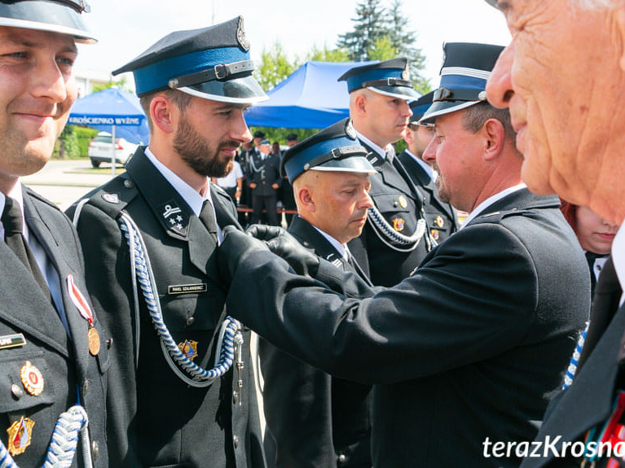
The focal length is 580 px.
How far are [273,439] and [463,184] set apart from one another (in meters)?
1.55

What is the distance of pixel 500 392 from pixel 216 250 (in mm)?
1274

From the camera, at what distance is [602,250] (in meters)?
2.89

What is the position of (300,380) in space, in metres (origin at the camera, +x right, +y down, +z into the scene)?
(-0.06, 0.67, 2.68)

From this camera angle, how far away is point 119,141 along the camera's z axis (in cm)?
3225

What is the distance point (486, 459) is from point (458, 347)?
1.30 ft

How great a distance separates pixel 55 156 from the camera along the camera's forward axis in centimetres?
4561

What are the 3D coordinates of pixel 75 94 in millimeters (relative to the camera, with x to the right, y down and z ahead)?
(-754, -446, 1864)

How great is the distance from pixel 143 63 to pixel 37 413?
1541 millimetres

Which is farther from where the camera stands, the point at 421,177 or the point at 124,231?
the point at 421,177

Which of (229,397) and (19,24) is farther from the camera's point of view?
(229,397)

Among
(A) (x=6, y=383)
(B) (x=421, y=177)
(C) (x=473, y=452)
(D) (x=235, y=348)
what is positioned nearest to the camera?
(A) (x=6, y=383)

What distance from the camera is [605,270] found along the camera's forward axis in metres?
1.29

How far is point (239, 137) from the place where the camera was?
2.61 metres

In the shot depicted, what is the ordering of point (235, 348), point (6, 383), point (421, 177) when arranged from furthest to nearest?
1. point (421, 177)
2. point (235, 348)
3. point (6, 383)

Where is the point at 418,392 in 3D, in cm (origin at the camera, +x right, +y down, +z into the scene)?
(37, 56, 207)

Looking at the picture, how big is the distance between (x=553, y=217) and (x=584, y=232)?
0.81m

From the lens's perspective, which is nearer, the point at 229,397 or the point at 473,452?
the point at 473,452

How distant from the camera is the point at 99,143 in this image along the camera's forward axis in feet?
114

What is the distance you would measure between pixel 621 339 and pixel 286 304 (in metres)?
1.33

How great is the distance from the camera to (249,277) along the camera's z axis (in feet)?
7.36

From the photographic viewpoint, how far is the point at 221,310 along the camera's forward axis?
245 cm

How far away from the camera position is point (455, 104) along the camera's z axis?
2446 millimetres
